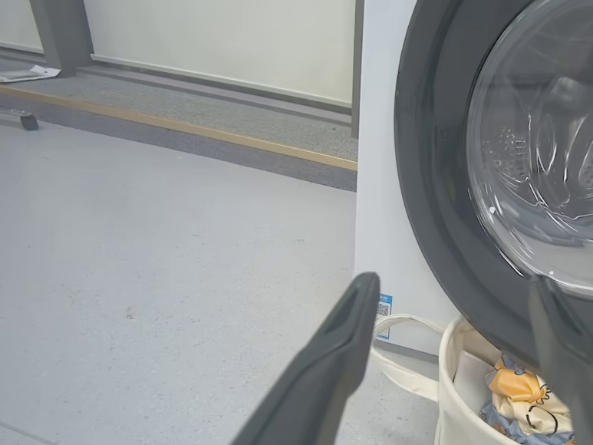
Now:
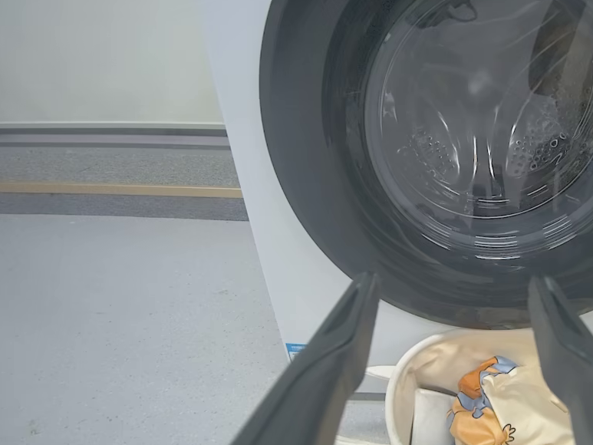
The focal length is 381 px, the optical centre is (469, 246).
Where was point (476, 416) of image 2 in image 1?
[517, 374]
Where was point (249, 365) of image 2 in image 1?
[314, 305]
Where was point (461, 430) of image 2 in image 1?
[502, 382]
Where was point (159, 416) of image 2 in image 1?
[233, 329]
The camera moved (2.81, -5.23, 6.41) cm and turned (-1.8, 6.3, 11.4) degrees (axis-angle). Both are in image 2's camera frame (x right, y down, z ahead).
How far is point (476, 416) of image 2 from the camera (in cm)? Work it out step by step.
Same point in image 1: (517, 374)
Lens distortion: small
Without the rotation = (517, 374) rotated by (1.8, -6.3, -11.4) degrees = (497, 352)
Shift in y = 352 - 416 = -64 px
Pixels from centre = 352 - 246 = 106 px
Depth = (focal length × move down - pixels from centre × move ahead) / shift = (381 × (-5.23) - 106 × 6.41) / (-64) = (-1992.63 - 679.46) / (-64) = -2672.09 / (-64) = 41.8 cm
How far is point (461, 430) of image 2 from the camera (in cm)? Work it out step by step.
Same point in image 1: (502, 382)
Lens distortion: small
Without the rotation = (502, 382) rotated by (1.8, -6.3, -11.4) degrees = (485, 363)
Shift in y = 363 - 430 = -67 px
Pixels from centre = 363 - 246 = 117 px
Depth = (focal length × move down - pixels from centre × move ahead) / shift = (381 × (-5.23) - 117 × 6.41) / (-67) = (-1992.63 - 749.97) / (-67) = -2742.6 / (-67) = 40.9 cm
